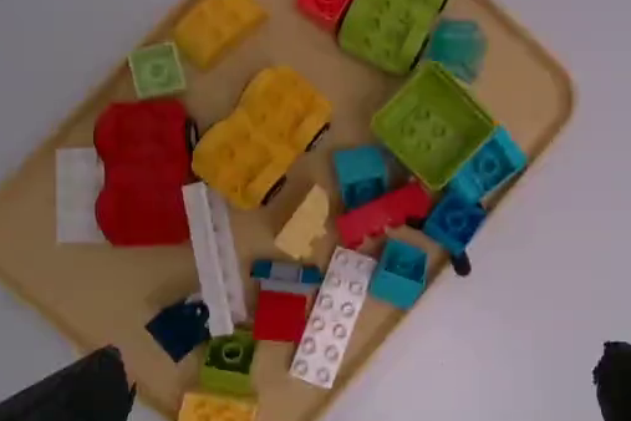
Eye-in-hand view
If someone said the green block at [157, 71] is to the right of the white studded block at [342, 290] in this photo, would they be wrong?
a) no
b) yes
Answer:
b
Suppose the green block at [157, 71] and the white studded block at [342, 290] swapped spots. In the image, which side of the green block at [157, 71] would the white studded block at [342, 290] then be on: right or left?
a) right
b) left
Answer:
b
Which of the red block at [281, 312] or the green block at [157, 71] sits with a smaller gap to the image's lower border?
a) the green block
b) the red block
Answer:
b
